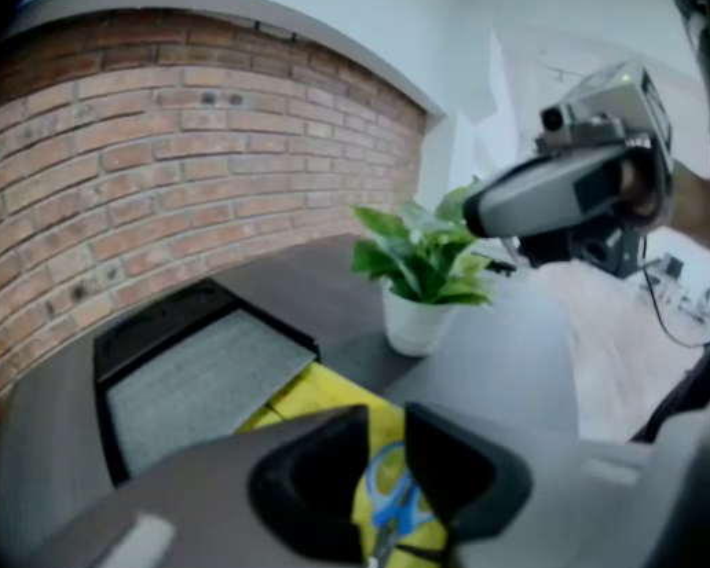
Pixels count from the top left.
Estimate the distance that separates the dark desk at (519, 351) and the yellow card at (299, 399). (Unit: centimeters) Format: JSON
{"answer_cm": 34}
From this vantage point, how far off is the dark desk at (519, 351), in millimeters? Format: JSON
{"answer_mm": 266}
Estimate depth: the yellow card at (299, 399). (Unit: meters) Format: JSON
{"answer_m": 0.21}
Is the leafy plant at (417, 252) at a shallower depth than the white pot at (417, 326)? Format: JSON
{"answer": true}
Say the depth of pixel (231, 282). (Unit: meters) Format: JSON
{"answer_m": 0.50}
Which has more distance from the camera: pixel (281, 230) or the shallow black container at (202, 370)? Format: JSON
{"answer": "pixel (281, 230)"}
